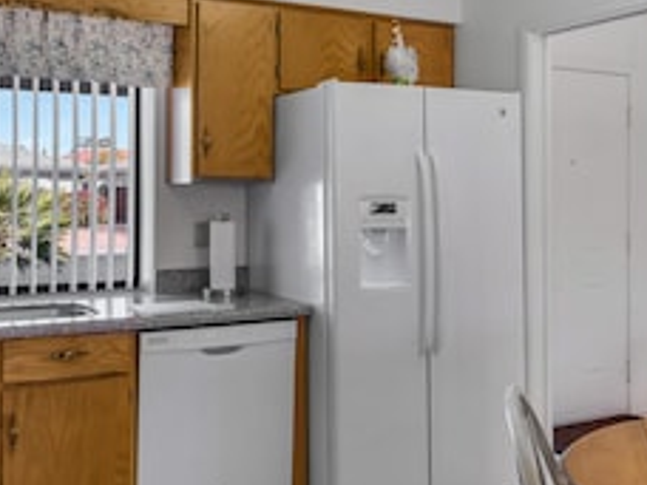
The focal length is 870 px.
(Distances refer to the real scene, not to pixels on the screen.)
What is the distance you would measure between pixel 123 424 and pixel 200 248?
1005 millimetres

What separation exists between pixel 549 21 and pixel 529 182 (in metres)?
0.73

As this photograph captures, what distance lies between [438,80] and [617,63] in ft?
4.32

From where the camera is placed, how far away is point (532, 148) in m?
3.96

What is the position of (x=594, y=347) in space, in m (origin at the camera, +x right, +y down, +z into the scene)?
(1.55, 0.59, 5.03)

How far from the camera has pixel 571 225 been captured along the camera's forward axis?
192 inches

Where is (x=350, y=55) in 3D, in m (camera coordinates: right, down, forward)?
(0.13, -0.88, 4.01)

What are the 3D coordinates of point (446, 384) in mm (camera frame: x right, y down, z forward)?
(502, 572, 3581)

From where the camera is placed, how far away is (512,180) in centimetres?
369

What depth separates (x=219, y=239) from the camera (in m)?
3.76

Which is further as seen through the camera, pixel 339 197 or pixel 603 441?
pixel 339 197

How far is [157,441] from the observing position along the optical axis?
126 inches

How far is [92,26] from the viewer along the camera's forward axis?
345 cm

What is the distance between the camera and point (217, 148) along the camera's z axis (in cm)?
364

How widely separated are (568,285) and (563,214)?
1.32 feet

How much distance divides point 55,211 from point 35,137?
12.6 inches

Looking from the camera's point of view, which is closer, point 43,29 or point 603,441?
point 603,441

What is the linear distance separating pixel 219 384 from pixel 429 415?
866 mm

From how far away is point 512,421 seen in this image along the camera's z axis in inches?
78.6

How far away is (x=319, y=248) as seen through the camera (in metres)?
3.41

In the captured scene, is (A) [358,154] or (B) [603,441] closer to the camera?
(B) [603,441]
